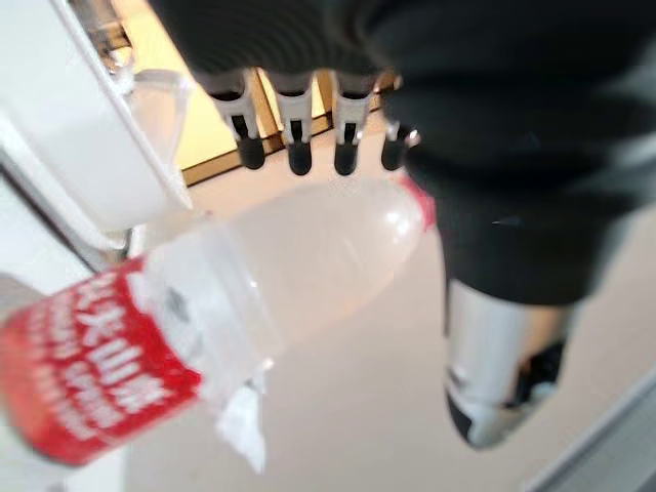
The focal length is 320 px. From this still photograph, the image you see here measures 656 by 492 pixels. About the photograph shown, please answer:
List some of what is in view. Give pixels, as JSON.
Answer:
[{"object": "bottle", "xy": [227, 297]}]

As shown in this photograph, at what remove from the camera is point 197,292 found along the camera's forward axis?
0.114 m

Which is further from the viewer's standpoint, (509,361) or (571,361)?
(571,361)

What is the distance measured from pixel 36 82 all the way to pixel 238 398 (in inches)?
10.01

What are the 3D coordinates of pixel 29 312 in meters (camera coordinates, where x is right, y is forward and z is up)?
(-0.113, 0.118, -0.018)

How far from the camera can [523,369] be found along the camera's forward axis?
75 mm

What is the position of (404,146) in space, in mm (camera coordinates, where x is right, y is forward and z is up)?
(32, 148, 55)

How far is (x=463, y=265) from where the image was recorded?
7.0cm

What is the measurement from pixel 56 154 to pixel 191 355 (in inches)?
9.27

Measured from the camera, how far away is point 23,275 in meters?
0.193

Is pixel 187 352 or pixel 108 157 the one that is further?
pixel 108 157

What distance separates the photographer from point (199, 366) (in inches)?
4.41

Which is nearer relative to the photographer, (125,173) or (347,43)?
(347,43)

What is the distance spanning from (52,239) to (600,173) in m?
0.332

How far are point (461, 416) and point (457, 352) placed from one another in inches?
0.85

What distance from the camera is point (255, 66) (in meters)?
0.079

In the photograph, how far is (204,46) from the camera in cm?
7.4

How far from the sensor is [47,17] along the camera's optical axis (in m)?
0.197
